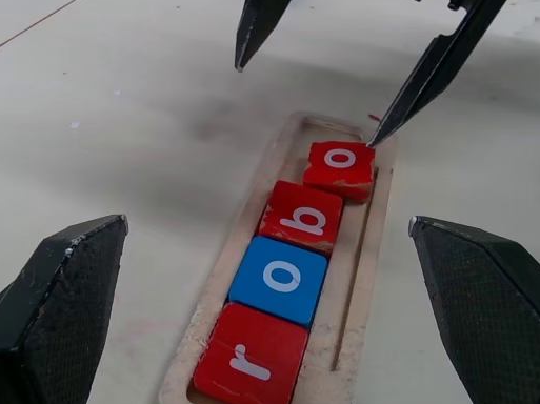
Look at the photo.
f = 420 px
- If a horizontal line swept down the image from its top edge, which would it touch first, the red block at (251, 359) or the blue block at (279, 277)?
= the blue block
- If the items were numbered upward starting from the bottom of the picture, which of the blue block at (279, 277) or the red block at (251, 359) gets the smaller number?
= the red block
